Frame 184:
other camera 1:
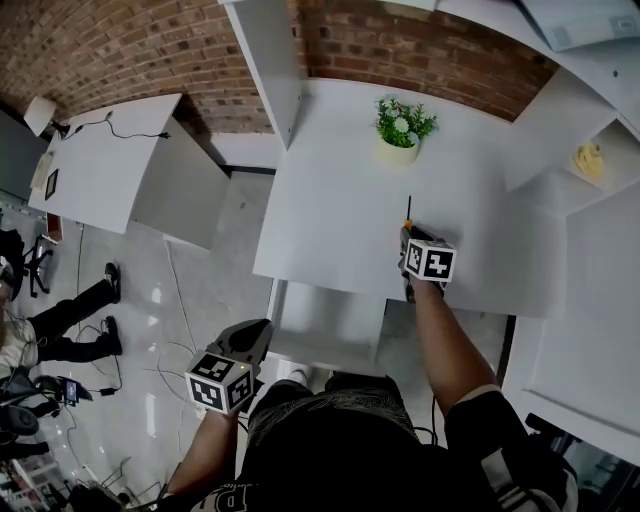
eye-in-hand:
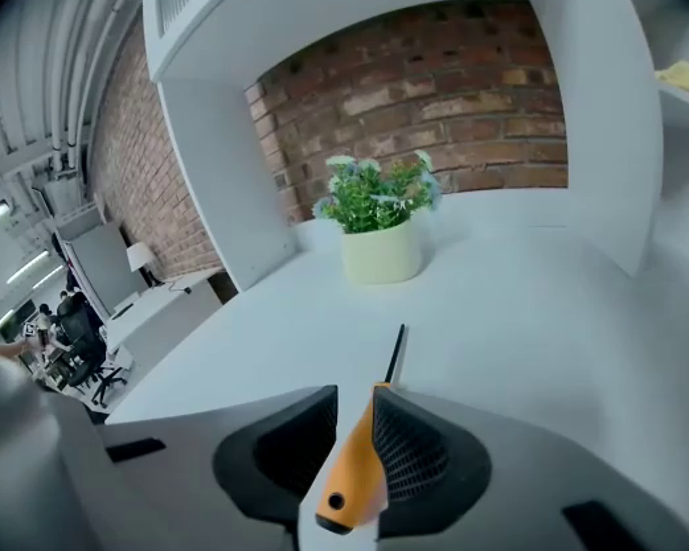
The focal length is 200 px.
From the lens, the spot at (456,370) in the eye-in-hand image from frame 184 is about 0.133 m away.
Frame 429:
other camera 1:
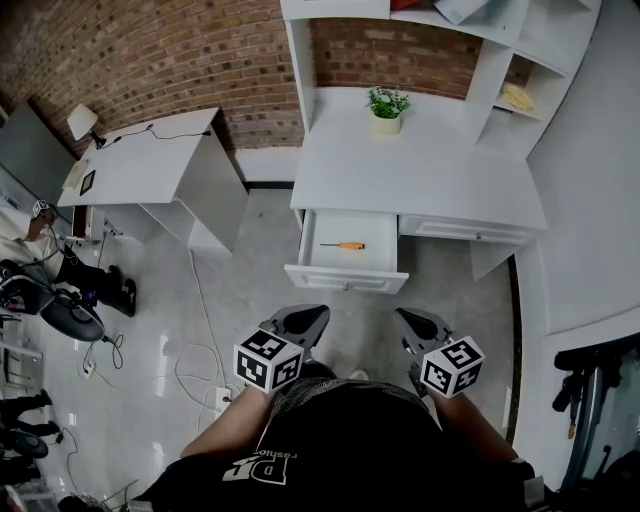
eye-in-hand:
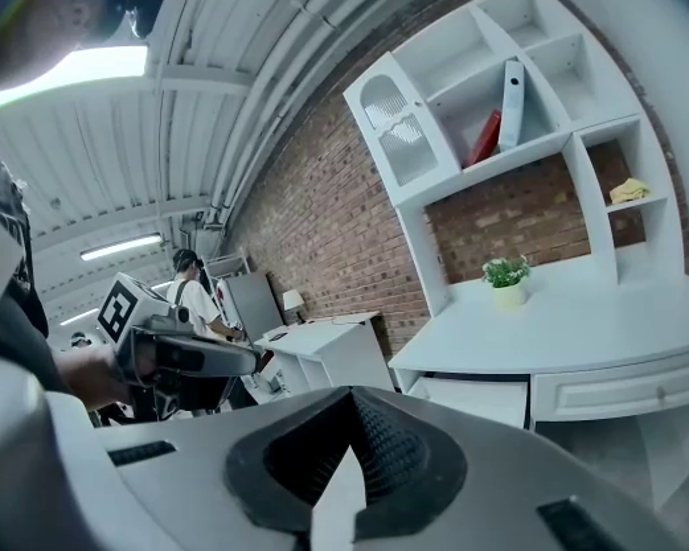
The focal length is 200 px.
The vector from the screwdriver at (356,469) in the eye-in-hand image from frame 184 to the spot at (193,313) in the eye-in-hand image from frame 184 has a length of 0.965 m.
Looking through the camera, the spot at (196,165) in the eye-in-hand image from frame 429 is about 1.981 m away.
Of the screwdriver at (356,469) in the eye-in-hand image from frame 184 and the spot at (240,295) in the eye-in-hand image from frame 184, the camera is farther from the spot at (240,295) in the eye-in-hand image from frame 184.
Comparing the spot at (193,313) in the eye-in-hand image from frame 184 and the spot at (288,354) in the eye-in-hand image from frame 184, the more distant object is the spot at (193,313) in the eye-in-hand image from frame 184.
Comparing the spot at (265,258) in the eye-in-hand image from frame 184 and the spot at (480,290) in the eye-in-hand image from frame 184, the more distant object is the spot at (265,258) in the eye-in-hand image from frame 184.
